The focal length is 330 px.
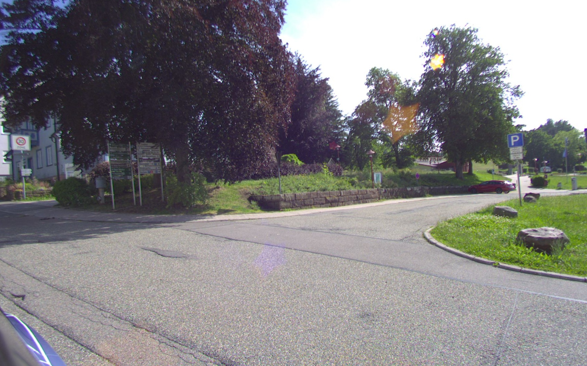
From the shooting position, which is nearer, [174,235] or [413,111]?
[174,235]

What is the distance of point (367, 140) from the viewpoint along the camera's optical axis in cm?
6857

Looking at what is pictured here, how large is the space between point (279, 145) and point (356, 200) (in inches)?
282

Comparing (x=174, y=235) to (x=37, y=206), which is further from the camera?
(x=37, y=206)

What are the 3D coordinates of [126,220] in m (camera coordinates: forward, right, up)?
(11.59, -5.90, -1.28)

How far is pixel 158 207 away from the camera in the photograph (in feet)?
45.5

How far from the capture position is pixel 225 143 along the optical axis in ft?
50.1

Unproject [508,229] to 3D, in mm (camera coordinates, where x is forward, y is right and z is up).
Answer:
(7648, 5042, -1070)

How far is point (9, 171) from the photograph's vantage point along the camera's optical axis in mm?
34792

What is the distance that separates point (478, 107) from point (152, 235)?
40.4 metres

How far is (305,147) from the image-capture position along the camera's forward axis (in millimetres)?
56421

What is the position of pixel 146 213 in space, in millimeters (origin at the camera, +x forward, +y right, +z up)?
(12977, -5821, -1185)

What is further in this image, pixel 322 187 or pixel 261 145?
pixel 322 187

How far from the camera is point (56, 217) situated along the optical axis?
476 inches

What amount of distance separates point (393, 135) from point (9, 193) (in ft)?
204

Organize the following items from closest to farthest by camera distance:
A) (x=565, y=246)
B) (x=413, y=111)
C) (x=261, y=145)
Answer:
1. (x=565, y=246)
2. (x=261, y=145)
3. (x=413, y=111)

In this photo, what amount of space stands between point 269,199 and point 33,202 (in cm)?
1371

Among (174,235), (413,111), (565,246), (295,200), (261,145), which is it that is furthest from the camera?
(413,111)

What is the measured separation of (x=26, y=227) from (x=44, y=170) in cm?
1924

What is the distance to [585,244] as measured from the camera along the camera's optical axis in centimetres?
610

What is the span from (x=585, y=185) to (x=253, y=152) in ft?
191

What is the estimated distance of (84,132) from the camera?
44.1 ft

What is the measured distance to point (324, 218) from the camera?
39.1 feet
